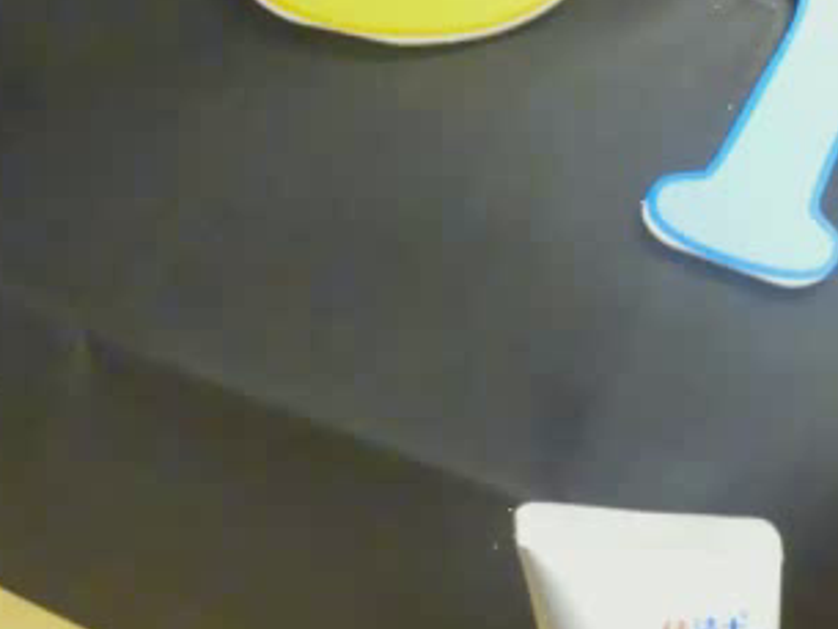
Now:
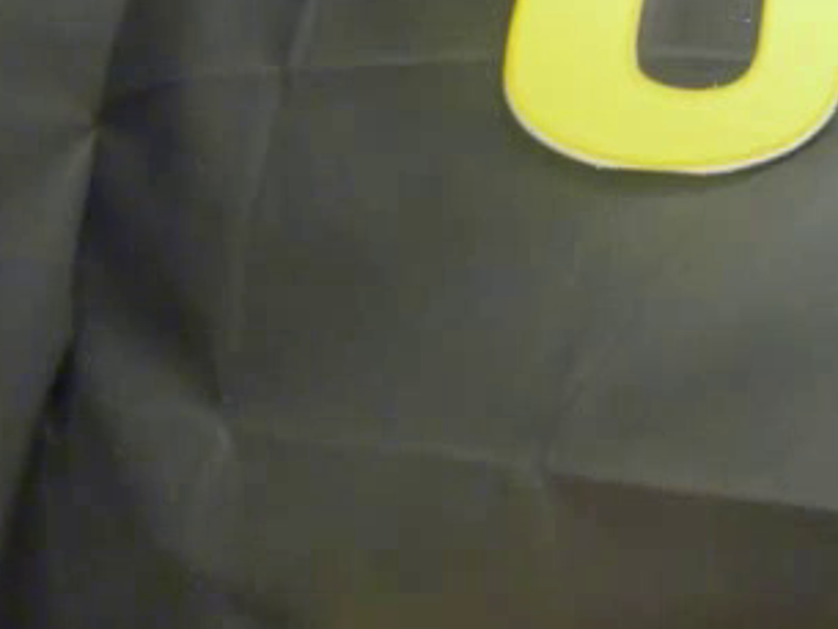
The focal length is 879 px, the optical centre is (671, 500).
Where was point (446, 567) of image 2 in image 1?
out of view
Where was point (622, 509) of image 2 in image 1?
[164, 401]
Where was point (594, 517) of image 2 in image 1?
[135, 405]
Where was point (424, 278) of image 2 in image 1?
[70, 112]
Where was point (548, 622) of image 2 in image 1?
[66, 516]
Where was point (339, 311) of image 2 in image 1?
out of view
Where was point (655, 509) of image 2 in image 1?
[197, 408]
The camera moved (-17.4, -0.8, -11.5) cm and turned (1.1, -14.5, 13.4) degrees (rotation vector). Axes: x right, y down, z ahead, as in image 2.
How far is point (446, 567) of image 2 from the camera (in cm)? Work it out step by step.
Same point in image 1: out of view, so can't triangulate
Estimated depth: about 75.1 cm
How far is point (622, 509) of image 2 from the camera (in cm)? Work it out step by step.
Same point in image 1: (164, 401)
Lens distortion: too large to triangulate
Estimated depth: about 72.5 cm
